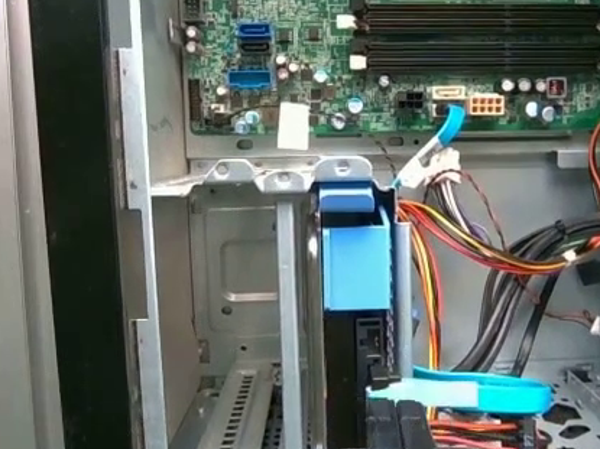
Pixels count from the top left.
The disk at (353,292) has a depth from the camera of 0.184 metres.
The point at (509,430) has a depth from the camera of 0.187 metres.
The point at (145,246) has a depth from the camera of 0.175 metres.
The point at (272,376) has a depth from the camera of 0.334 metres.
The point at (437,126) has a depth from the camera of 0.318 metres.
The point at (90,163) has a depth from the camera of 0.164 metres.
